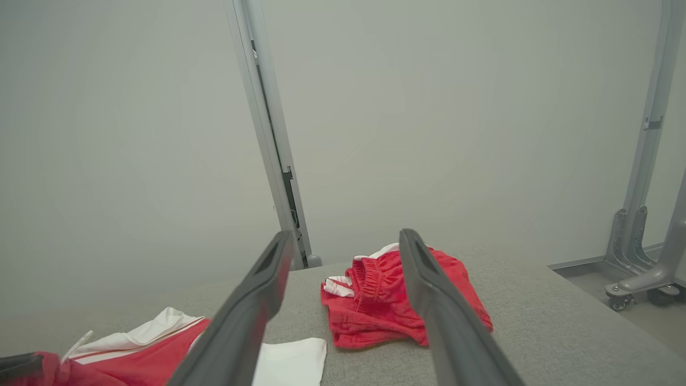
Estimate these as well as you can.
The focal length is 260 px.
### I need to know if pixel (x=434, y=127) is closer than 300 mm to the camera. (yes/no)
no

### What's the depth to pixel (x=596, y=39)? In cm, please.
approx. 64.1 cm

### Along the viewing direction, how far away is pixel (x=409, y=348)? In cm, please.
approx. 26.0 cm

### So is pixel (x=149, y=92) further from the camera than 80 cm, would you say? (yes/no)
no

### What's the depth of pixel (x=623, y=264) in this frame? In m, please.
approx. 0.784 m

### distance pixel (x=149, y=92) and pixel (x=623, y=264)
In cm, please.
approx. 139.8 cm

